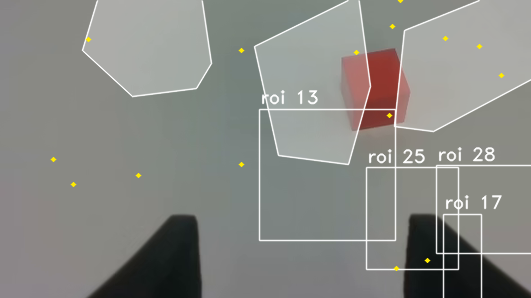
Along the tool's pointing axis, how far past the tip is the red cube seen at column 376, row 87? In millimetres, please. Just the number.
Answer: 235
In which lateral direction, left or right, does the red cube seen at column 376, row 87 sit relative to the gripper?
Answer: right
